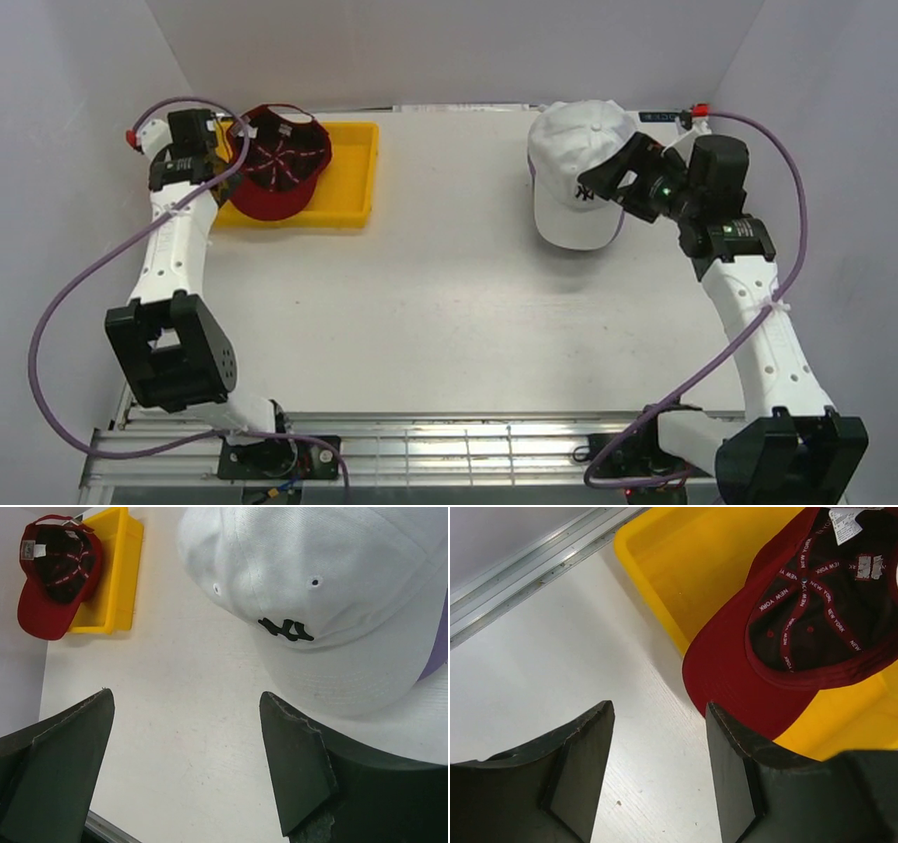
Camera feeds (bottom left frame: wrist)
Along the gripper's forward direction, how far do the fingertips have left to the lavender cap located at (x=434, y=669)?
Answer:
7.3 centimetres
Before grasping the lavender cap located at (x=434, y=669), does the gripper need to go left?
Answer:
nope
